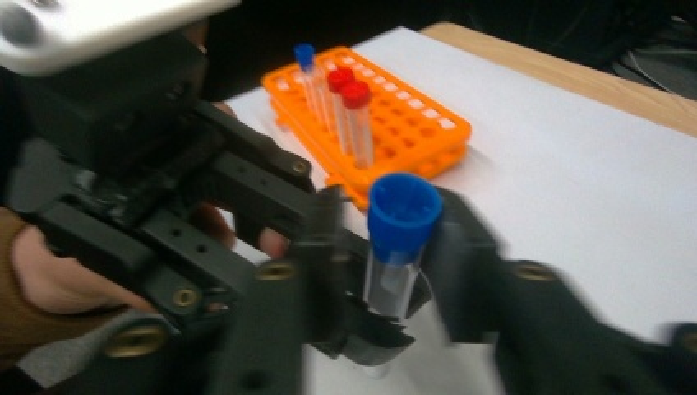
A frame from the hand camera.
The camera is 24.4 centimeters above the table.
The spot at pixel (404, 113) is 4.5 centimeters above the table.
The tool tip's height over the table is 15.9 centimeters.
